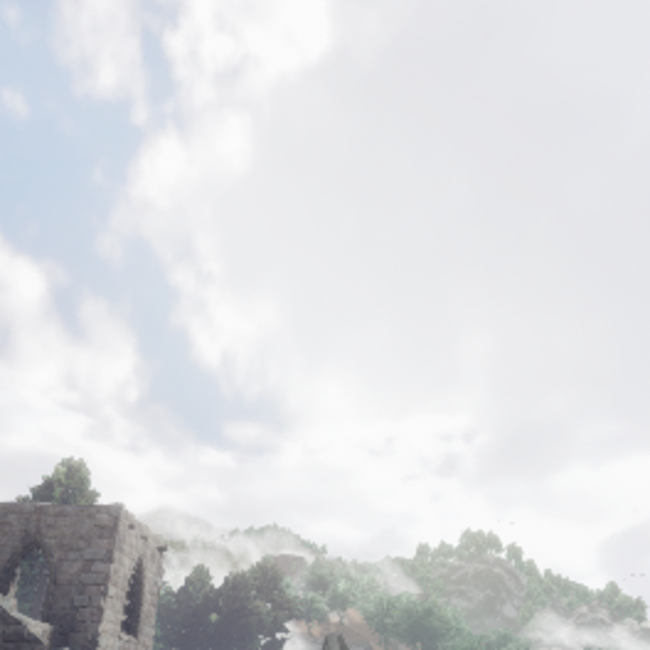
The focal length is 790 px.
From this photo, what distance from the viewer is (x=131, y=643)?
98.7ft

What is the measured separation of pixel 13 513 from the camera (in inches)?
1167

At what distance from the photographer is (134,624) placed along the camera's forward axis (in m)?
30.8

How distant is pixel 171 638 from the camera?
67648 mm

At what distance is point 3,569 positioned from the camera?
93.7 ft

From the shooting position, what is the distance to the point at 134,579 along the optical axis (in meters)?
31.5
